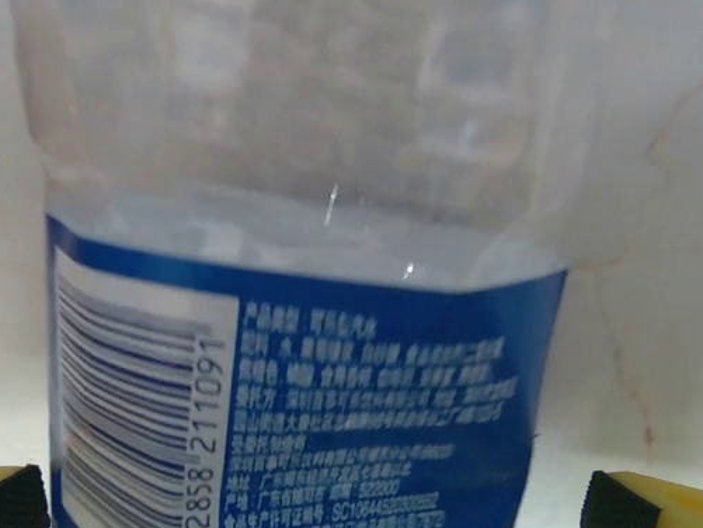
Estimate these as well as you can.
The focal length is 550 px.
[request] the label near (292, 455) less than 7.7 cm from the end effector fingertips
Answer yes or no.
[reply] Yes
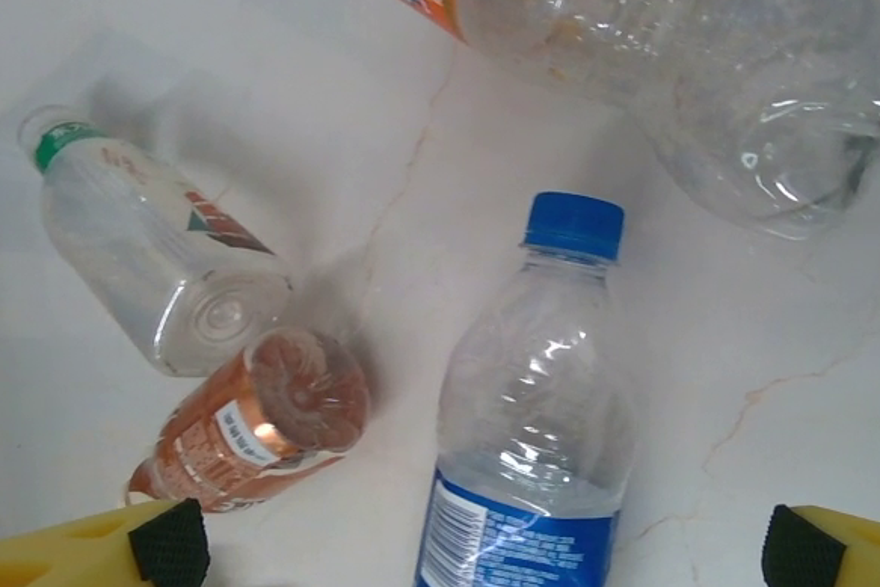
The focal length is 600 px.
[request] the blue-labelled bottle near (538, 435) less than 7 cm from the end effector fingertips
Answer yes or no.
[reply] No
